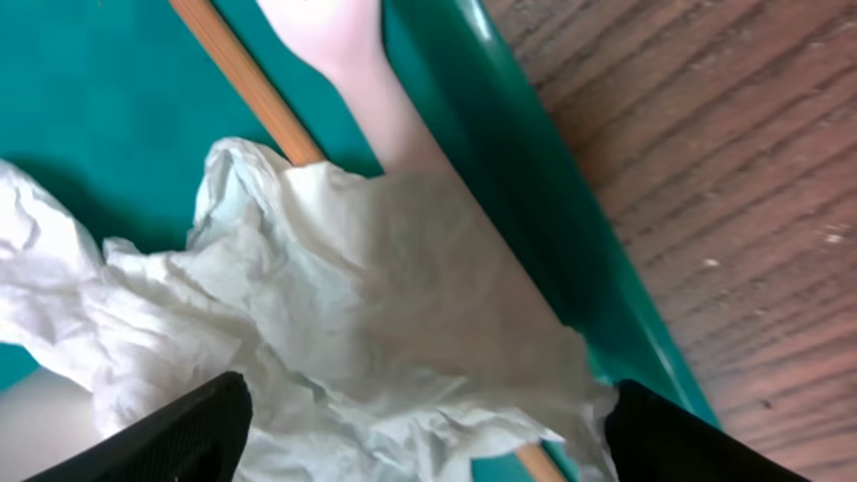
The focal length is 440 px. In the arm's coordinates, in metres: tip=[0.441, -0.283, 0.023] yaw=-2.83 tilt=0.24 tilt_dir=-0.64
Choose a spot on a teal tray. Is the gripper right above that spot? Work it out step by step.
Teal tray: at (121, 102)
Spot straight below the gripper: (429, 383)
Gap right in the picture ≈ -0.081 m
Gap up in the picture ≈ 0.063 m
Picture right, in the arm's axes = (cos(yaw), sin(yaw)) = (cos(-2.83), sin(-2.83)) = (-0.952, -0.307)
Picture up, in the arm's axes = (-sin(yaw), cos(yaw)) = (0.307, -0.952)
Move = gap right × picture right + gap up × picture up = -0.081 × (-0.952, -0.307) + 0.063 × (0.307, -0.952) = (0.096, -0.035) m
Goal = tip + move = (0.441, -0.283) + (0.096, -0.035) = (0.537, -0.318) m
Distance to move = √(0.096² + (-0.035)²) = 0.102 m
Lined up (within 0.02 m)? 0.102 ≥ 0.02, so no
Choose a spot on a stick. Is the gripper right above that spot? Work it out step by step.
Stick: at (239, 78)
Spot straight below the gripper: (429, 383)
Gap right in the picture ≈ -0.045 m
Gap up in the picture ≈ 0.068 m
Picture right, in the arm's axes = (cos(yaw), sin(yaw)) = (cos(-2.83), sin(-2.83)) = (-0.952, -0.307)
Picture up, in the arm's axes = (-sin(yaw), cos(yaw)) = (0.307, -0.952)
Move = gap right × picture right + gap up × picture up = -0.045 × (-0.952, -0.307) + 0.068 × (0.307, -0.952) = (0.064, -0.051) m
Goal = tip + move = (0.441, -0.283) + (0.064, -0.051) = (0.505, -0.334) m
Distance to move = √(0.064² + (-0.051)²) = 0.082 m
Lined up (within 0.02 m)? 0.082 ≥ 0.02, so no
